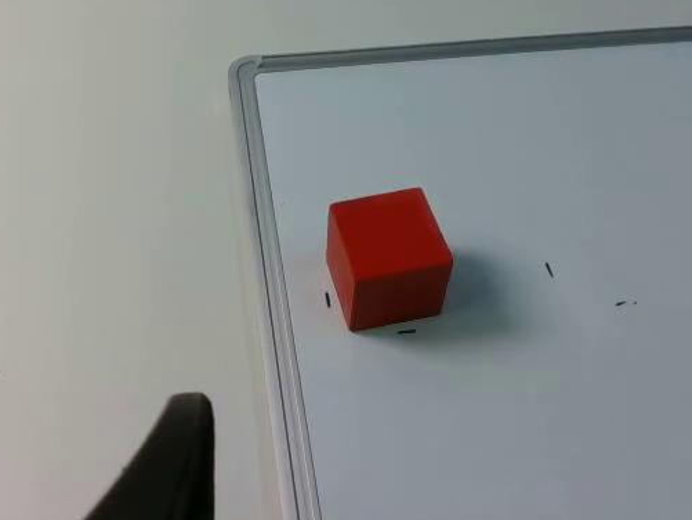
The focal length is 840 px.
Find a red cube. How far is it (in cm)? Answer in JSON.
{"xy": [388, 257], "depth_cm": 40.4}
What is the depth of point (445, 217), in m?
0.49
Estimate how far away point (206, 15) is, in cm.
62.7
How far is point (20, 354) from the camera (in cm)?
43.5
